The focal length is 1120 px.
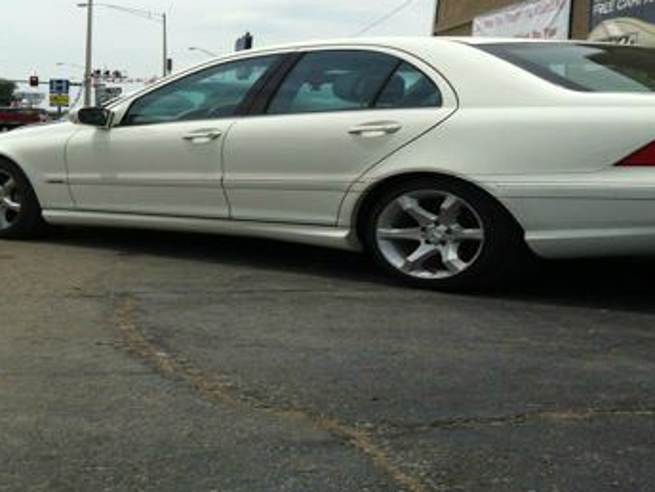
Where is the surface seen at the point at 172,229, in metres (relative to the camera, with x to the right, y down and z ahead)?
(-0.94, -0.10, 6.87)

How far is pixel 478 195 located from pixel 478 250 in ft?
0.88

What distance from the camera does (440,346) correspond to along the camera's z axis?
4.38 meters

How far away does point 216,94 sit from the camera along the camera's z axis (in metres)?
6.71

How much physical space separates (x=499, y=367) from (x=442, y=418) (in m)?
0.68

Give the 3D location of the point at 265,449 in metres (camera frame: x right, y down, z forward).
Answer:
(-0.17, 0.57, 3.16)

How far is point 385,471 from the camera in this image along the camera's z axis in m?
2.96

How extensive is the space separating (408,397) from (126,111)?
3.98 meters

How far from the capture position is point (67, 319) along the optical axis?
495cm

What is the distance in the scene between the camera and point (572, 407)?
352 centimetres

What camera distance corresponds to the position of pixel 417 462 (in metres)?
3.03

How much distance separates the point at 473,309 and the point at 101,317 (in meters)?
1.67

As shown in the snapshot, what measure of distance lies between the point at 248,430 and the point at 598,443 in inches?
40.0

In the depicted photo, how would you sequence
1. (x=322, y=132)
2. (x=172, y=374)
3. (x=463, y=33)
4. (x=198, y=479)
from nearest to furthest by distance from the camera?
1. (x=198, y=479)
2. (x=172, y=374)
3. (x=322, y=132)
4. (x=463, y=33)

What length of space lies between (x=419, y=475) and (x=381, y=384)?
2.96 ft

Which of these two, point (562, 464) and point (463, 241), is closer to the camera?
point (562, 464)

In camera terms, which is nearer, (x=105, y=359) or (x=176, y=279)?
(x=105, y=359)

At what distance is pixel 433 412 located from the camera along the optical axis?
11.4ft

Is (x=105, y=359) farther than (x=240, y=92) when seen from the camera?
No

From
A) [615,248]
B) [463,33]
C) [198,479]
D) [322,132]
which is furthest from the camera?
[463,33]

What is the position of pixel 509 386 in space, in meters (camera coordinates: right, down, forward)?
(0.61, 0.47, 3.78)

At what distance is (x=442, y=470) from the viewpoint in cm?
297

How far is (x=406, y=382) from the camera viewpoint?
12.6 ft
